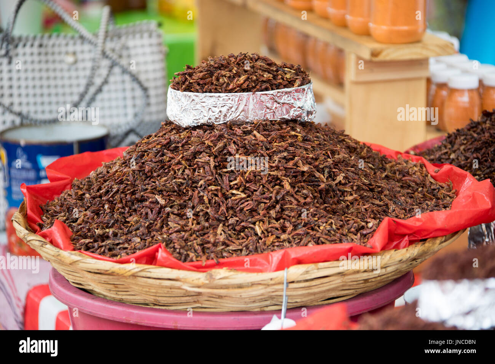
Depth-wise, which is further back, the jar of orange liquid @ (441, 92) or the wicker basket rim?
jar of orange liquid
who is bigger, the jar of orange liquid @ (441, 92) or the pink plastic tub?
pink plastic tub
Roughly how long would you say the aluminum foil ring @ (241, 106) is? Answer in centimeters. Leave out the unit.
19.3
How long is the wicker basket rim in actual size? Answer in centimeters. Leave out the unit.
51.1
